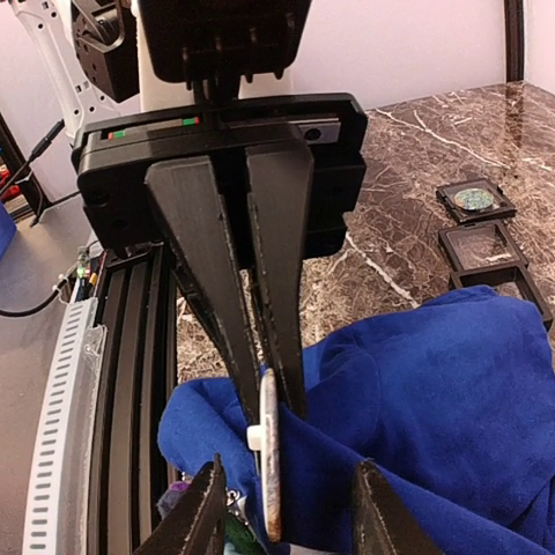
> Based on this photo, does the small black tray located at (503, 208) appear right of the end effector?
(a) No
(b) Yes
b
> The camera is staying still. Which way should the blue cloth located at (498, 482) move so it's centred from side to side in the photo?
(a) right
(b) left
b
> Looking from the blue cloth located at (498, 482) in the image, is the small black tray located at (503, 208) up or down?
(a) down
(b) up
b
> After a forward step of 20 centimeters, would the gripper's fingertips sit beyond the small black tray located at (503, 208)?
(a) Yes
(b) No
b
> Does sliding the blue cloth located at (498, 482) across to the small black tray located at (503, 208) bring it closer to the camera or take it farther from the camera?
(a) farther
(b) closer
a
